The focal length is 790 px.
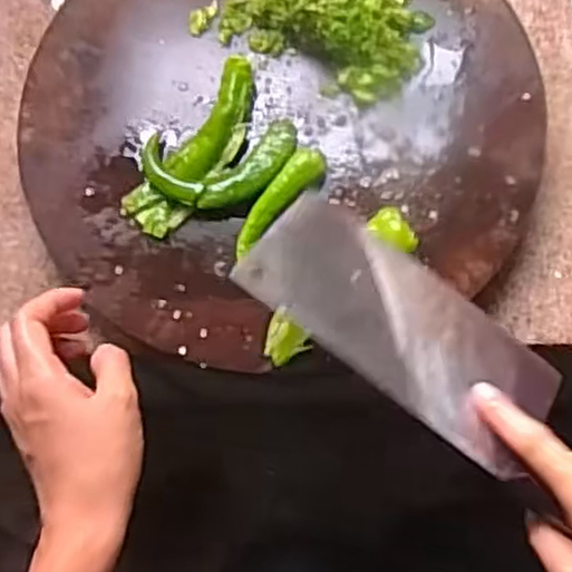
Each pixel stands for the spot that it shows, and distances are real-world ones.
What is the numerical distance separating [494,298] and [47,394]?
0.299 meters

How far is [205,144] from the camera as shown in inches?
21.11

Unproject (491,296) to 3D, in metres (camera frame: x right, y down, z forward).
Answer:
(0.142, 0.006, 0.542)

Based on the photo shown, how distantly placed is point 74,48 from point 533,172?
341 millimetres

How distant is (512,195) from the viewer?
0.532 m

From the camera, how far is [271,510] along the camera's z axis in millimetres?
923

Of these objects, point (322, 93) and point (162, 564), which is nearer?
point (322, 93)

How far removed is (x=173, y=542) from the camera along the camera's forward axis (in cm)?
91.1

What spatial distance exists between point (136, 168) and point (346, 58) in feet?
0.541

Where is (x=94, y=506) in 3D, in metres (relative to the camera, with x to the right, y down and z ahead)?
(-0.094, 0.107, 0.403)

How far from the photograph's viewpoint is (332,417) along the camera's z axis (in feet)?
2.951

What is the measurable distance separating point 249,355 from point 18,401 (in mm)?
144

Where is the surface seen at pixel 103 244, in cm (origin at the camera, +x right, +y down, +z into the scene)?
(-12.1, -2.9, 53.3)

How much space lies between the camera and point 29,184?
0.548 metres

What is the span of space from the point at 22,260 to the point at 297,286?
0.233 meters

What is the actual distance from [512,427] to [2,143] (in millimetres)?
420

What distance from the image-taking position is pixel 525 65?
553 mm

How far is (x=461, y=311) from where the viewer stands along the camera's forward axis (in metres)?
0.476

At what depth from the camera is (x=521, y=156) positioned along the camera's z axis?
21.11 inches
